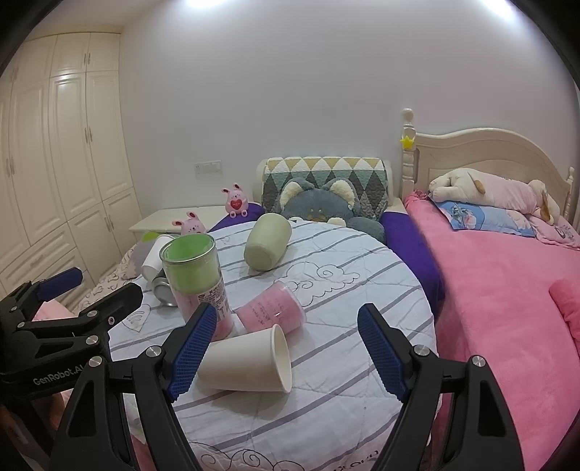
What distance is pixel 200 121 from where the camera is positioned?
1256mm

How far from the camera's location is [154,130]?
1357 mm

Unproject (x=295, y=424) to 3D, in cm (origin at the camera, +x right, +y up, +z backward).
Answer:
(0.8, -16.8, -16.4)

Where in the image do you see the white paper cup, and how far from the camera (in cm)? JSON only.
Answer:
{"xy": [247, 364], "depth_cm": 17.6}

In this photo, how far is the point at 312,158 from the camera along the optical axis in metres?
1.16

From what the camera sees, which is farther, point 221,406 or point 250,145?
point 250,145

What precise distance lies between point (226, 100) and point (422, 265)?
1.37 m

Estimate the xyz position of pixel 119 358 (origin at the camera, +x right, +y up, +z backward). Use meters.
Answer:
(-0.240, -0.159, -0.225)

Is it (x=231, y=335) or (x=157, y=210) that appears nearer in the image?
(x=231, y=335)

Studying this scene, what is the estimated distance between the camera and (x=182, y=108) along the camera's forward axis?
1.23m

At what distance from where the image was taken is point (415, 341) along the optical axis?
0.755ft

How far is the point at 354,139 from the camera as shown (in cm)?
109.6

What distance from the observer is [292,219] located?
100.9 centimetres

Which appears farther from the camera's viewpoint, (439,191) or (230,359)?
(439,191)

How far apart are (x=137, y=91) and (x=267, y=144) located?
1.30 metres

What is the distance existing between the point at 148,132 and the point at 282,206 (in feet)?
4.46

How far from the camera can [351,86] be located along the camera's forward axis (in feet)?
3.08

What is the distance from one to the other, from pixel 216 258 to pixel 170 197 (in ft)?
5.59
